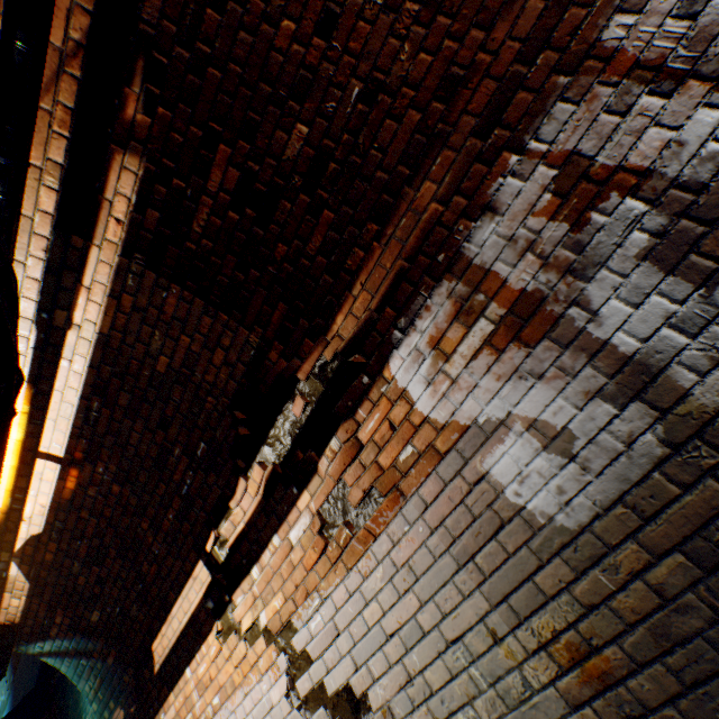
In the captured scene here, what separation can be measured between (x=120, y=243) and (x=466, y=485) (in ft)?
8.36

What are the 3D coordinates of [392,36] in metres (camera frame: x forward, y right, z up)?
(1.78, 0.16, 1.60)

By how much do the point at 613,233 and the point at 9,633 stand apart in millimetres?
6327

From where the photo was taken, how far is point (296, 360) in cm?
231

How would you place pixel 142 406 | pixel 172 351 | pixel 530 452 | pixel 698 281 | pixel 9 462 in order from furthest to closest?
pixel 9 462 → pixel 142 406 → pixel 172 351 → pixel 530 452 → pixel 698 281

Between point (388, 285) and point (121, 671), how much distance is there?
5040 mm

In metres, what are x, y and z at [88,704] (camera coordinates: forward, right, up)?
(5.21, -3.93, -5.00)

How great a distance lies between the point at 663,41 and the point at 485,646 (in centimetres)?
240

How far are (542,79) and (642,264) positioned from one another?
35.3 inches

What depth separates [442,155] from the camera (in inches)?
68.8

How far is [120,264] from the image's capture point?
241cm

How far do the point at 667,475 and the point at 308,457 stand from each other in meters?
1.71

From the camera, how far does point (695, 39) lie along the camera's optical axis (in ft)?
3.94

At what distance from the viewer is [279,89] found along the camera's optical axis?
6.50ft

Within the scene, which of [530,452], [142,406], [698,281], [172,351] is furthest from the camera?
[142,406]

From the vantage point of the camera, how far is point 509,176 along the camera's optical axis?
5.15ft

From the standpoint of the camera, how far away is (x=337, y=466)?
2.09m

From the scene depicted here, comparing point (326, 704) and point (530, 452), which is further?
point (326, 704)

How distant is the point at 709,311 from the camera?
44.9 inches

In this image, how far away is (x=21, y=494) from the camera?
3229 mm

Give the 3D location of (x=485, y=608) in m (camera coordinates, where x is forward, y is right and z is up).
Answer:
(1.53, 0.54, -1.06)

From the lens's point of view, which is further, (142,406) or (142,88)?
(142,406)
